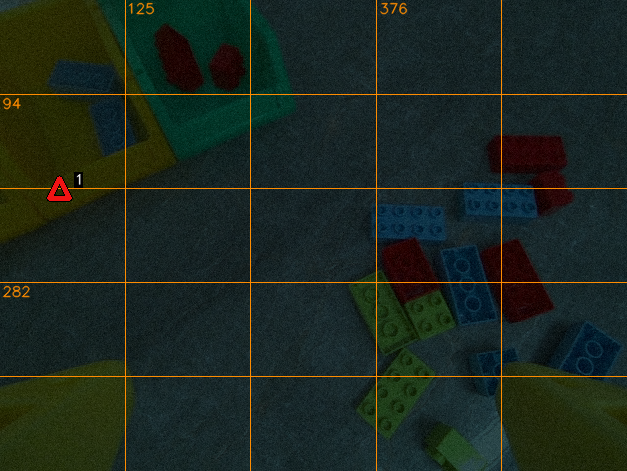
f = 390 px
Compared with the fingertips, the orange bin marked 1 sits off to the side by 0.214 m left.
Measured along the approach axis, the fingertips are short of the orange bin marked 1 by 0.234 m.
